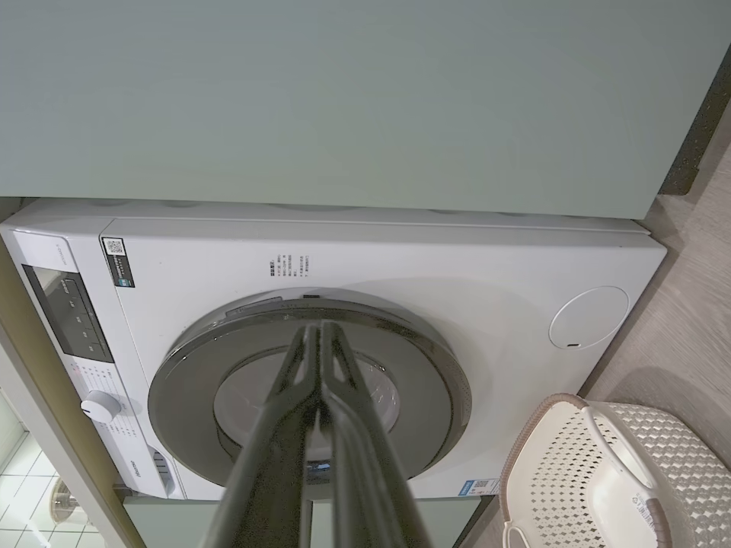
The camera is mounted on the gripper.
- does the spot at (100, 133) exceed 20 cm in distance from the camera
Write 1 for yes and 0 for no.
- 1
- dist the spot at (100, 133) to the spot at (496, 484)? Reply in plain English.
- It's about 91.0 cm.
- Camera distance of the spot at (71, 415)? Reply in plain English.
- The camera is 55.6 cm from the spot at (71, 415).
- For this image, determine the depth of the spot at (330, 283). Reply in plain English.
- It's about 44.8 cm away.
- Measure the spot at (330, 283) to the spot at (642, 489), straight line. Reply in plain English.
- Somewhere around 37.7 cm.
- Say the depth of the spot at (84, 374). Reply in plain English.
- Estimated at 51.7 cm.
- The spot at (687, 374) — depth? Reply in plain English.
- The depth is 51.0 cm.
